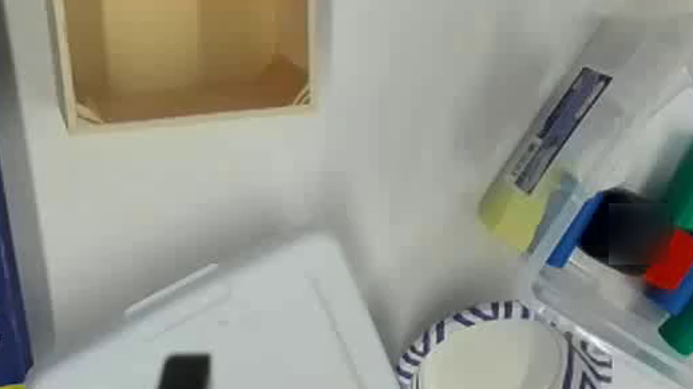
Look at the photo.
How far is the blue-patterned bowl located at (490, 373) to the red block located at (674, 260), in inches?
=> 5.9 inches.
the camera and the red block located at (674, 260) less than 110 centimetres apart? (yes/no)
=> Yes.
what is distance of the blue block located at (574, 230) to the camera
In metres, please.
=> 0.653 metres.
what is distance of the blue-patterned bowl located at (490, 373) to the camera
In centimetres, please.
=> 70.0 centimetres.
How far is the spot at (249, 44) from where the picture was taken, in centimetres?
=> 56.9 centimetres.
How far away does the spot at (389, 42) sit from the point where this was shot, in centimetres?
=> 60.0 centimetres.
